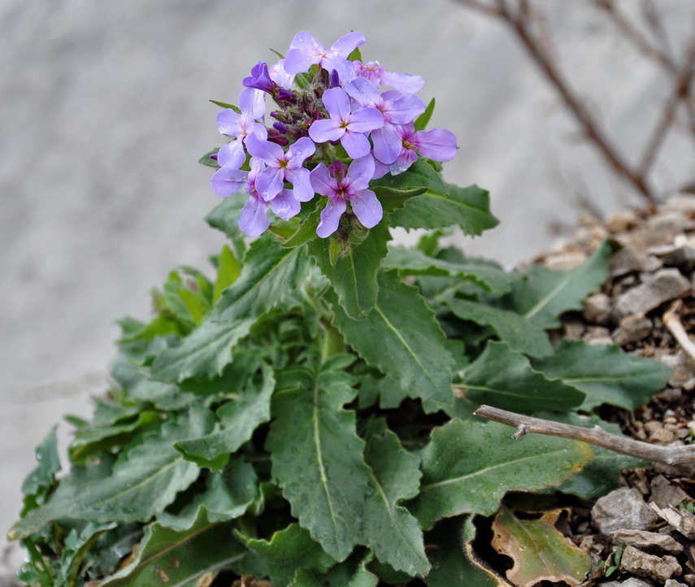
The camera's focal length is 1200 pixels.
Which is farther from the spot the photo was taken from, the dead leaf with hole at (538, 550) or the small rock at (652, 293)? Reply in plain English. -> Between the dead leaf with hole at (538, 550) and the small rock at (652, 293), the greater distance from the camera belongs to the small rock.
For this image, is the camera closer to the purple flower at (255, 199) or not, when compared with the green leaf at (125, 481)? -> Yep
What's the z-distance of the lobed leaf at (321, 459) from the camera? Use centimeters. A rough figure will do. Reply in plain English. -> The camera is separated from the lobed leaf at (321, 459) by 28 centimeters.
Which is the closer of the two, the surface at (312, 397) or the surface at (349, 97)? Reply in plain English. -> Of the surface at (312, 397) and the surface at (349, 97), nearest the camera position is the surface at (349, 97).
